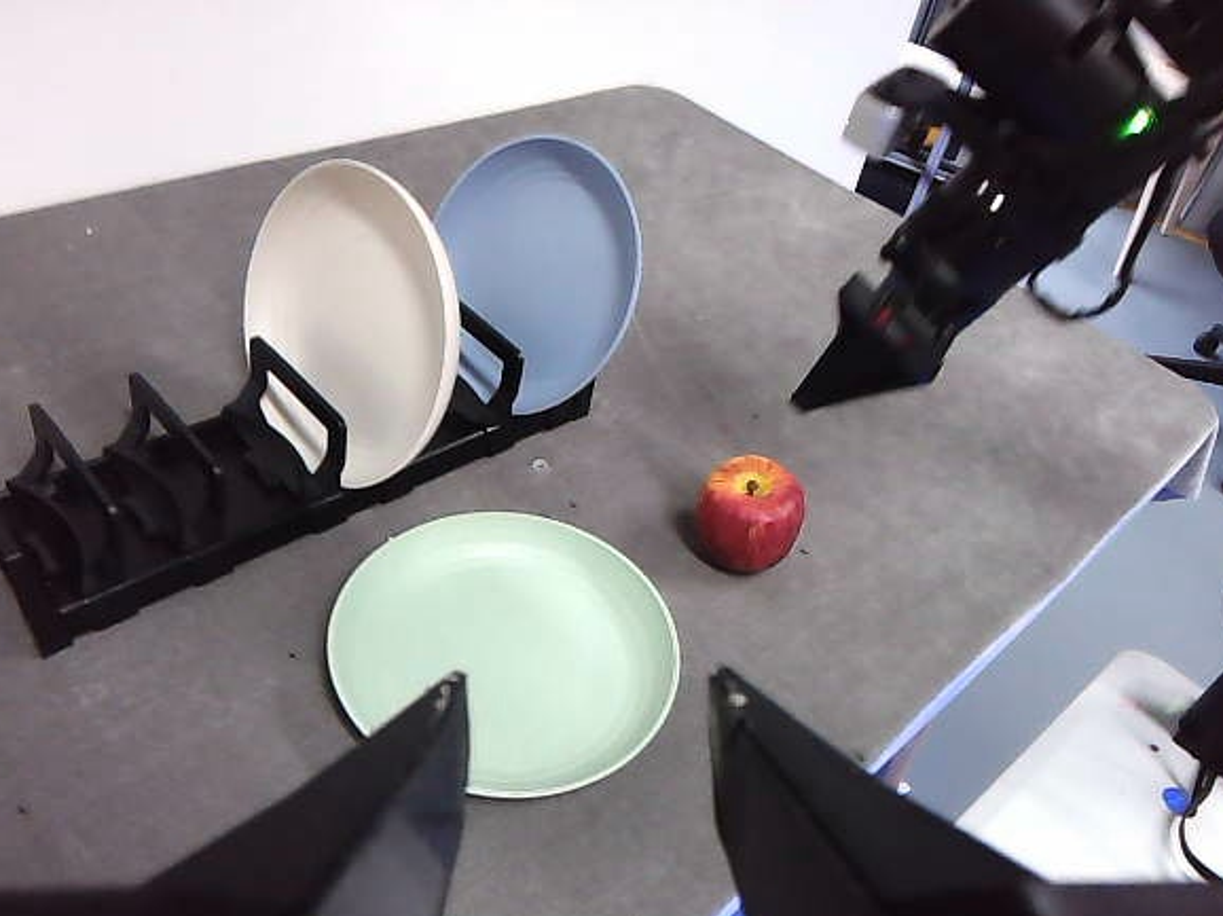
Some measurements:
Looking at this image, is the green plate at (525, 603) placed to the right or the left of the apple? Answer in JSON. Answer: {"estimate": "left"}
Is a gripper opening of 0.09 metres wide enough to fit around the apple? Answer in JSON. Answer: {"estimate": true}
